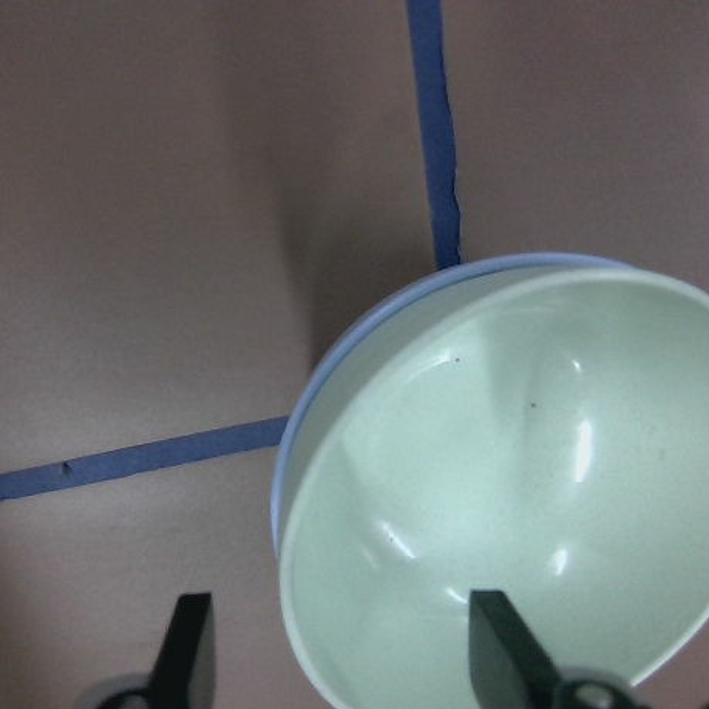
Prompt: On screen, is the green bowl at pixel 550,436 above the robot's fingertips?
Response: Yes.

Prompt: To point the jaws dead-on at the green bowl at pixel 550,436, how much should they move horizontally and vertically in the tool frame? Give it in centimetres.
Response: The in-plane displacement from the gripper axis to the green bowl at pixel 550,436 amounts to 7.5 cm to the right and 2.7 cm up.

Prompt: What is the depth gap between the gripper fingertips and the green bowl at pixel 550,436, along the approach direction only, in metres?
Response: The green bowl at pixel 550,436 lies ahead of the gripper tips, along the gripper axis, by 0.082 m.

